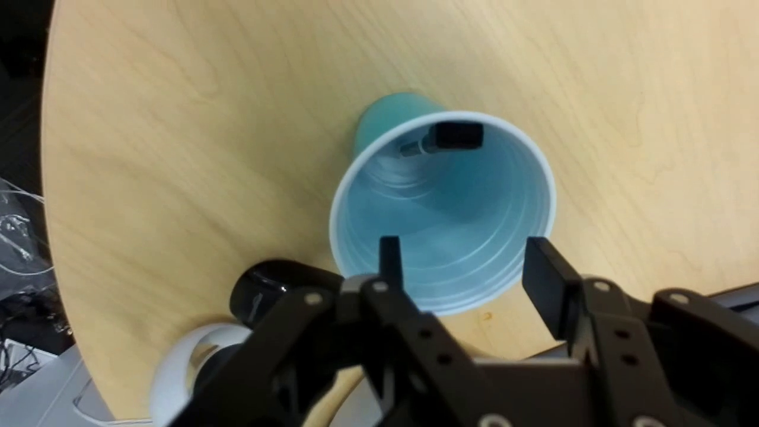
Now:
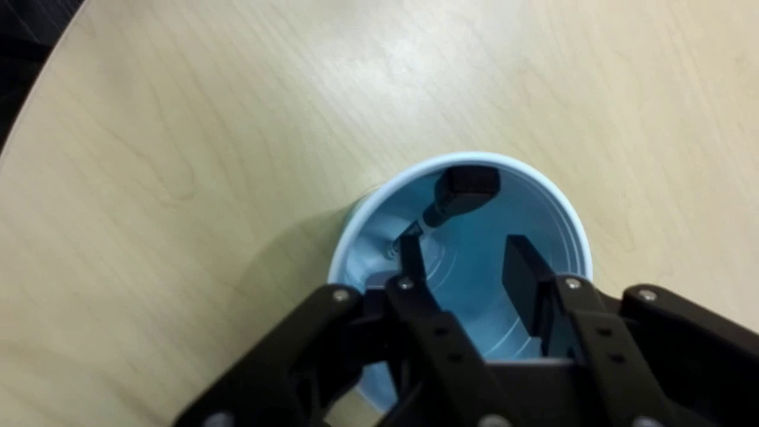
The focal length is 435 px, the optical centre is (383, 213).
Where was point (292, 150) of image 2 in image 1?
[307, 49]
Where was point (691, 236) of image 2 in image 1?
[702, 134]
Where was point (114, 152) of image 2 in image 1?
[143, 54]
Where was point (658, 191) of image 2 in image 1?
[678, 88]
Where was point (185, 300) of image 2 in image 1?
[223, 184]
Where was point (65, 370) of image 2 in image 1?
[138, 235]
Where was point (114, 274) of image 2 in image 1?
[162, 162]
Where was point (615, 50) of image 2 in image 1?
out of view
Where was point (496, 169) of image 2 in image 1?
[480, 125]
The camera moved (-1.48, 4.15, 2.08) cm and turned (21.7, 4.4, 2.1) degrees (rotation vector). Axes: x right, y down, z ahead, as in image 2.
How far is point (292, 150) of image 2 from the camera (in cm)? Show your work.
Match in image 1: (307, 49)
Lens distortion: small
With the camera's turn undone = (307, 49) rotated by (-21.7, -4.4, -2.1) degrees = (275, 223)
Parallax in y = 223 - 150 = 73 px
Pixels from centre = 223 - 213 = 10 px
Depth = (focal length * move down - pixels from centre * move ahead) / parallax = (435 * 4.15 - 10 * 2.08) / 73 = (1805.25 - 20.8) / 73 = 1784.45 / 73 = 24.4 cm
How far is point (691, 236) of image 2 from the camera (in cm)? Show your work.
Match in image 1: (702, 134)
Lens distortion: small
With the camera's turn undone = (702, 134) rotated by (-21.7, -4.4, -2.1) degrees = (653, 290)
Parallax in y = 290 - 236 = 54 px
Pixels from centre = 290 - 213 = 77 px
Depth = (focal length * move down - pixels from centre * move ahead) / parallax = (435 * 4.15 - 77 * 2.08) / 54 = (1805.25 - 160.16) / 54 = 1645.09 / 54 = 30.5 cm
